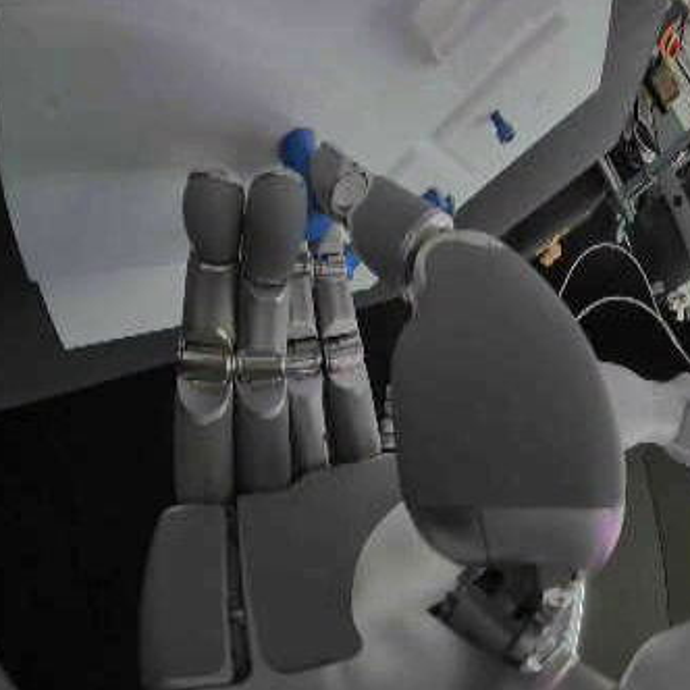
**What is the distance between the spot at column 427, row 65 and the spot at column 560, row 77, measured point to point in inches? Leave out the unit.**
6

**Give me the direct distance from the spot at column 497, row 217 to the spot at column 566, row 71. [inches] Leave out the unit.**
13

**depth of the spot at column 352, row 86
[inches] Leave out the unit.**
4

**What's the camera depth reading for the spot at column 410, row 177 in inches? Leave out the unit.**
8

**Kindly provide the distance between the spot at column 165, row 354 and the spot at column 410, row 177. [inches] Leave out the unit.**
11

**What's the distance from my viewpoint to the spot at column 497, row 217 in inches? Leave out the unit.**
18

